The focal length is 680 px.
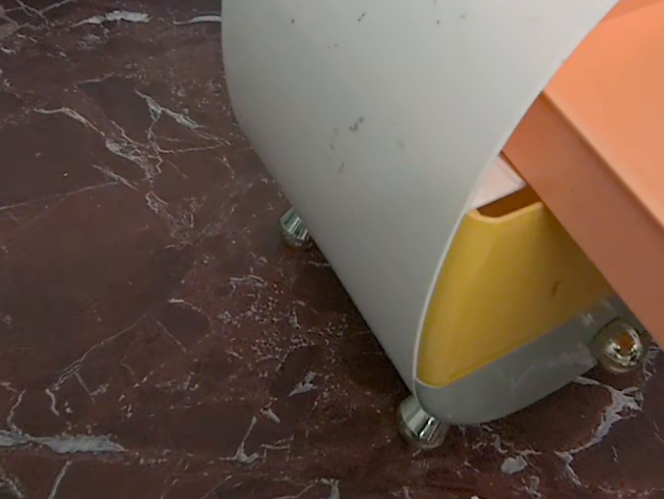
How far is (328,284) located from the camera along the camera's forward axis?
39.2 cm

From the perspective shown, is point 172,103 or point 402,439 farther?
point 172,103

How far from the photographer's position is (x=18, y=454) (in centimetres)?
32.0

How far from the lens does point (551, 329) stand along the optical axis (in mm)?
270

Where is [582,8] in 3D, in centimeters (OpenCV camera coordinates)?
(6.3, -5.7, 16.6)

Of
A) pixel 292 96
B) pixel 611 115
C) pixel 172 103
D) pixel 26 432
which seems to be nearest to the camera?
pixel 611 115

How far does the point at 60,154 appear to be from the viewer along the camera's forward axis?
0.429 m

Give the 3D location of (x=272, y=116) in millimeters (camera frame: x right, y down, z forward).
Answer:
(-25, -53, 282)

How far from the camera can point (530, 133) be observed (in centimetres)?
18.5

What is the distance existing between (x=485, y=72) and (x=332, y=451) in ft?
0.678

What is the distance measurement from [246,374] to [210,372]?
0.058ft

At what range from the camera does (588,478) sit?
341 millimetres

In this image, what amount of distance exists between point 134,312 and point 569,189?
0.255 metres

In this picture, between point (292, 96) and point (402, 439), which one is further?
point (402, 439)

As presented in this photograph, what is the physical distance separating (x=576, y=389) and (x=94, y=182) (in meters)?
0.297

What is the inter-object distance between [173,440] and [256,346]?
0.195 ft

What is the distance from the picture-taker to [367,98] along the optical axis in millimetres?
218

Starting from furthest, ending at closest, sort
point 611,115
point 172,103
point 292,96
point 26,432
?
1. point 172,103
2. point 26,432
3. point 292,96
4. point 611,115

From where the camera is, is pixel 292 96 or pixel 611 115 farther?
pixel 292 96

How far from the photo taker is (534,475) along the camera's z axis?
339 mm

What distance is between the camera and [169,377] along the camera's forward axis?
0.349 metres

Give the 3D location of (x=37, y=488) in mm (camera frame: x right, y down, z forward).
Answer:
(-126, 94, 312)

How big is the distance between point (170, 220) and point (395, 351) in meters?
0.196
